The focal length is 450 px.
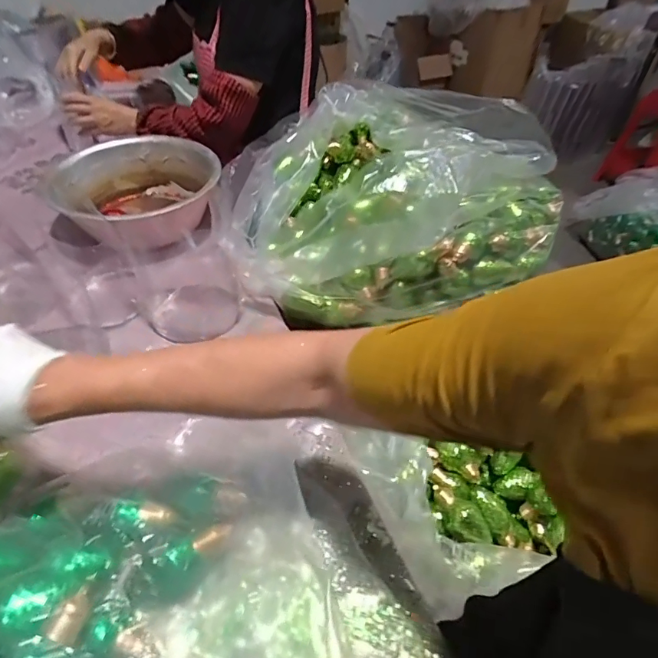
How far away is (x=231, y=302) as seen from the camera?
0.695 meters

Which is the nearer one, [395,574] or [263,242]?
[395,574]

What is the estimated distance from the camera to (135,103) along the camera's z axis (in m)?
1.167

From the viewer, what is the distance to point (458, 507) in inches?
25.63

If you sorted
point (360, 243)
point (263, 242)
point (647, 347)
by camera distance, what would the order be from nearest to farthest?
point (647, 347) → point (360, 243) → point (263, 242)

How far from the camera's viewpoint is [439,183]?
0.559 m

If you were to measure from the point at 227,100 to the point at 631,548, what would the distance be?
954 millimetres

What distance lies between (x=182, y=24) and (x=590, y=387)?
1274 mm

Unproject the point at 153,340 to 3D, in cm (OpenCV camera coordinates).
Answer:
(-24.8, 1.6, 64.3)

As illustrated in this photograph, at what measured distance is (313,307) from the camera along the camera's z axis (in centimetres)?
69.1

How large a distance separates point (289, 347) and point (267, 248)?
445 mm

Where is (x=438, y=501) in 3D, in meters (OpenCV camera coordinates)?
(0.161, 0.254, 0.670)

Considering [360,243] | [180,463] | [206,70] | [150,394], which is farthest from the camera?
[206,70]

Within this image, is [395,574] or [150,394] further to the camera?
[395,574]

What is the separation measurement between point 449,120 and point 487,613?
2.760ft

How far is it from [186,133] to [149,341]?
49.8 centimetres

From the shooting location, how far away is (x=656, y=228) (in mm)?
1861

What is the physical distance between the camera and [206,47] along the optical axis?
94.0 centimetres

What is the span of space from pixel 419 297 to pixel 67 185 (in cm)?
64.0

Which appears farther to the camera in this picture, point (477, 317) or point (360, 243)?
point (360, 243)

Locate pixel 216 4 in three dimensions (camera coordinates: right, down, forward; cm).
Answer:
(-22.8, -65.9, 92.5)

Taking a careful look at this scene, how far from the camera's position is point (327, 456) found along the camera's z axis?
1.724 ft

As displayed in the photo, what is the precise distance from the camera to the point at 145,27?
1.067 m
